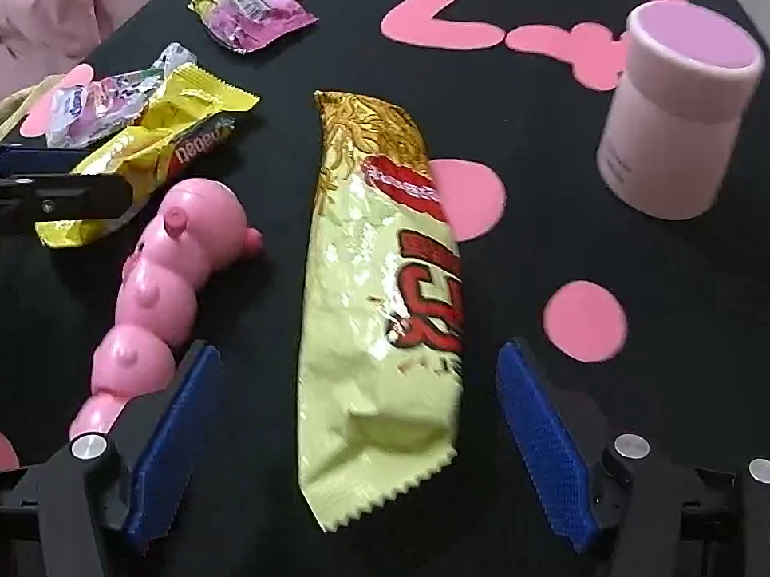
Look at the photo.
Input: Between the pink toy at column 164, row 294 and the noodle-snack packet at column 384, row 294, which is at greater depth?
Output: The pink toy.
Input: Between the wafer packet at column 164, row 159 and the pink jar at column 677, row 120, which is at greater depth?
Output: The wafer packet.
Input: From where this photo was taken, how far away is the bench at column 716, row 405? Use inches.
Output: 4.4 inches.
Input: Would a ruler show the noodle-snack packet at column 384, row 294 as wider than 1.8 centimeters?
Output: Yes.
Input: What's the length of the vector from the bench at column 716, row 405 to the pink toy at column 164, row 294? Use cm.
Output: 17.5 centimeters.
